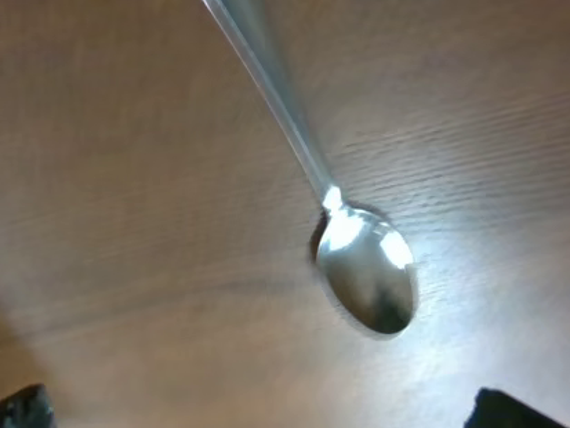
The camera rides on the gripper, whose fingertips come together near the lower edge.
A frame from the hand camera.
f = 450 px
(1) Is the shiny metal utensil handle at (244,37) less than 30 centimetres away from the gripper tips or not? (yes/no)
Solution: Yes.
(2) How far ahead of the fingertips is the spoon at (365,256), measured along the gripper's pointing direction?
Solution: 0.130 metres.
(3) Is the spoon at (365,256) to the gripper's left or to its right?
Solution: Right.
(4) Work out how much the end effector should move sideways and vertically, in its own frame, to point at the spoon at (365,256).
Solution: Right 0.051 metres; down 0.027 metres.
